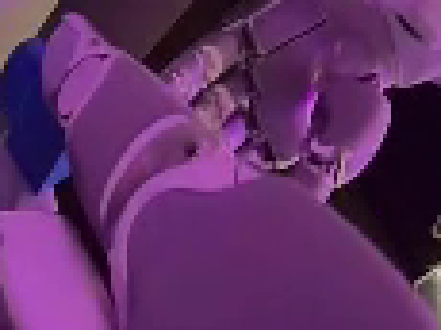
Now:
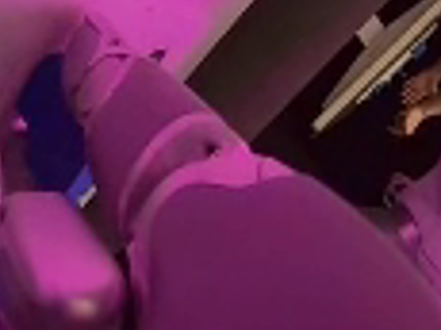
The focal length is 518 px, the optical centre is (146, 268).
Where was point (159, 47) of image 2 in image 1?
out of view
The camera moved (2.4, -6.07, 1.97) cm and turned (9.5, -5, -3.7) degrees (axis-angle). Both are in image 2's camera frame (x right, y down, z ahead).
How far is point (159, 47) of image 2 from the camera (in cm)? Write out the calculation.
Match in image 1: out of view, so can't triangulate
Depth by eye: about 16.8 cm
